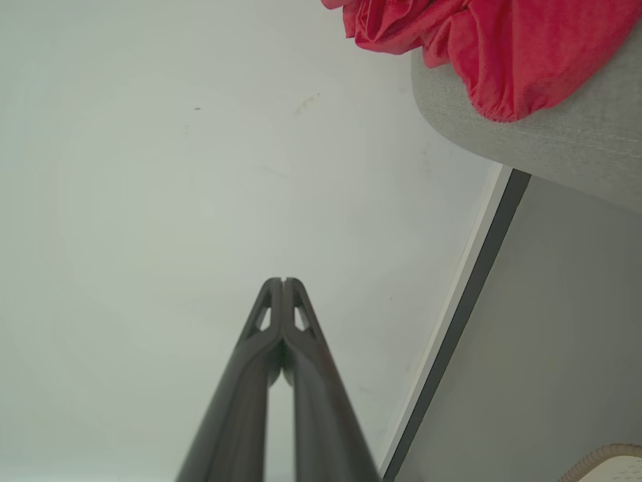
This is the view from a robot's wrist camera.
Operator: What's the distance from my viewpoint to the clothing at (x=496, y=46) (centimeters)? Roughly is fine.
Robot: About 19 centimeters.
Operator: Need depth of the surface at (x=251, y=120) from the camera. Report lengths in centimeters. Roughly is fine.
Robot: About 51 centimeters.
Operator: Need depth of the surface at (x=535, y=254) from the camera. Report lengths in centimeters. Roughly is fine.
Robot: About 61 centimeters.
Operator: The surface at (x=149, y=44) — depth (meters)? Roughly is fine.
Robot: About 0.45 meters.
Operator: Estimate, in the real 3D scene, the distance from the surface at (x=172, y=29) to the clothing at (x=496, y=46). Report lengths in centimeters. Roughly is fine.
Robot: About 44 centimeters.
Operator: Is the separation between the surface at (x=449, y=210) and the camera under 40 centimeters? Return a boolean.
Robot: False
